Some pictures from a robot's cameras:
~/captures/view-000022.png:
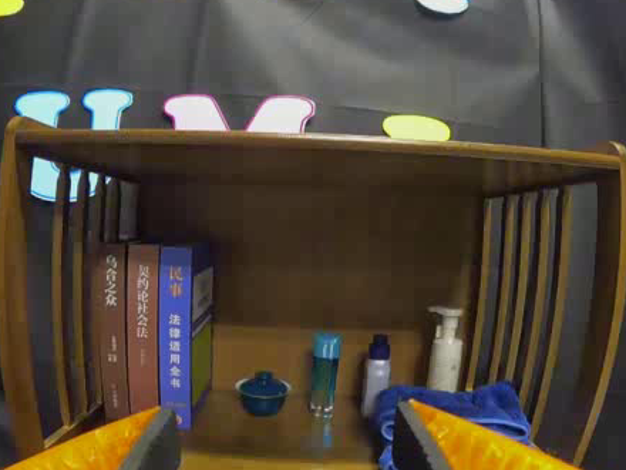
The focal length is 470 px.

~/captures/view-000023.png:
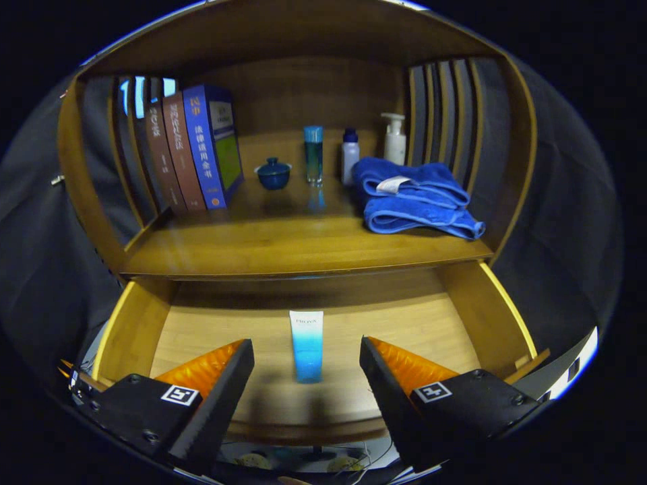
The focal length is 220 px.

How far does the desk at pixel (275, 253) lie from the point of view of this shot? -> 10.2 in.
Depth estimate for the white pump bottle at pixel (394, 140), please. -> 15.4 in.
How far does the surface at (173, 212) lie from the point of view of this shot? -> 14.2 in.
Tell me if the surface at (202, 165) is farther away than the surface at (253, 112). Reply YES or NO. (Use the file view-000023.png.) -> NO.
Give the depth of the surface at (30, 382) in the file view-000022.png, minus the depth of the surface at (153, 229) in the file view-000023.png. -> 2.2 in.
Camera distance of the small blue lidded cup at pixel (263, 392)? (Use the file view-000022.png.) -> 24.1 in.
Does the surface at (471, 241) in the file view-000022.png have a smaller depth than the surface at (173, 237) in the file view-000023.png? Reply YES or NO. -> NO.
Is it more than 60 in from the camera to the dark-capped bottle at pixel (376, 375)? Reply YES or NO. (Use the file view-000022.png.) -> NO.
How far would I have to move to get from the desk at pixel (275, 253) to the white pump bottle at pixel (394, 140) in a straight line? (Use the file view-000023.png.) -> 13.8 in.
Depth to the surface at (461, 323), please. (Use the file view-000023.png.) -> 10.9 in.
